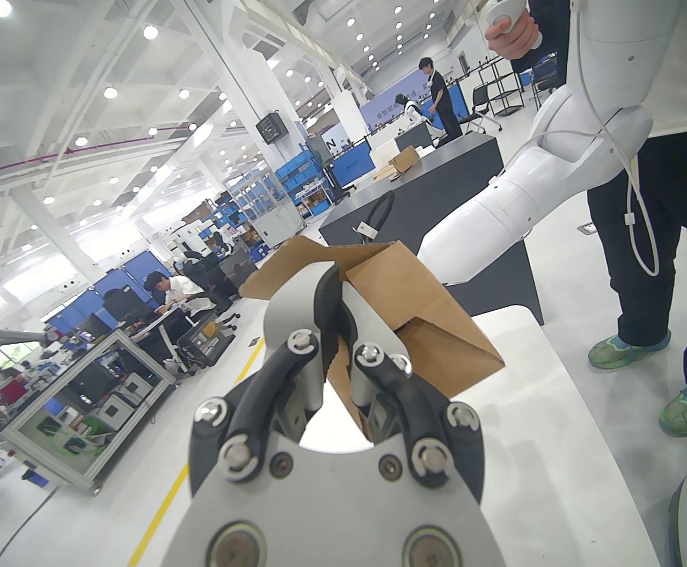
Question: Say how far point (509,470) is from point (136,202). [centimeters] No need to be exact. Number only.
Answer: 782

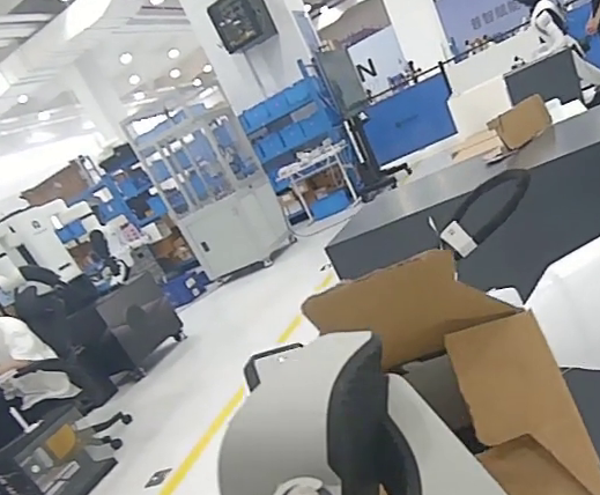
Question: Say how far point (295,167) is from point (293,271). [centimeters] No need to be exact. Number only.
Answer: 129

